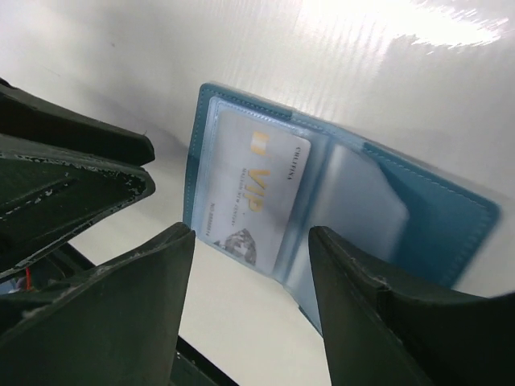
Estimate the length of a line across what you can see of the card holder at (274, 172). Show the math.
Actual size: about 15.9 cm
Opposite edges: (187, 164), (452, 284)
Size in pixels = sqrt((452 - 187)^2 + (284 - 164)^2) = 291 px
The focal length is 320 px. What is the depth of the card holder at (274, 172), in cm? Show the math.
Distance from the camera = focal length * actual size / size in pixels = 320 * 15.9 / 291 = 17.5 cm
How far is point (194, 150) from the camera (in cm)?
19.3
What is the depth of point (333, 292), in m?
0.10
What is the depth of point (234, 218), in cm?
18.8
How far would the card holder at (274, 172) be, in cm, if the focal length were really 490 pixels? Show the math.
Distance from the camera = focal length * actual size / size in pixels = 490 * 15.9 / 291 = 26.8 cm
